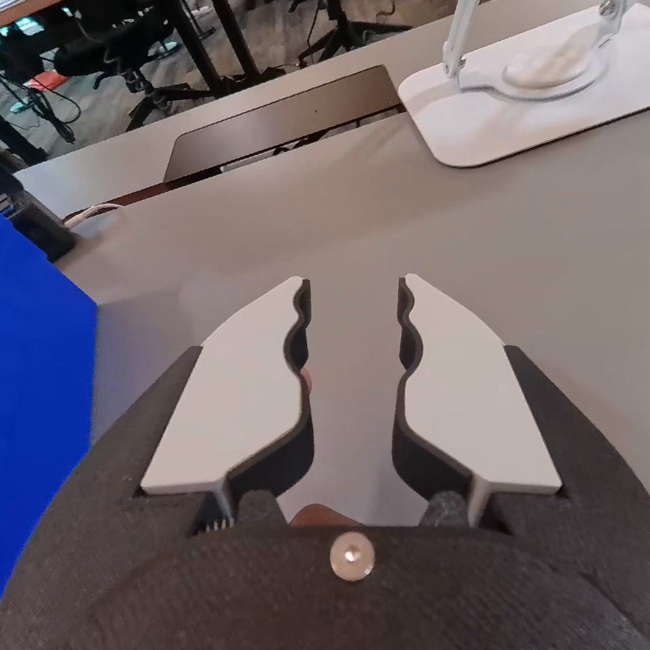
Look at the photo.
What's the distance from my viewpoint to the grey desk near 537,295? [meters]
0.189 meters
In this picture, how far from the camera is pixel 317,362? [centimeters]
21.5 centimeters
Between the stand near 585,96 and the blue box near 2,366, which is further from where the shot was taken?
the stand
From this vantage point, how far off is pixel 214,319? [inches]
10.3 inches
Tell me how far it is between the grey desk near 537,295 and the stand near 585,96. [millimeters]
189 millimeters
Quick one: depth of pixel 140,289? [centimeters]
30.6 centimeters
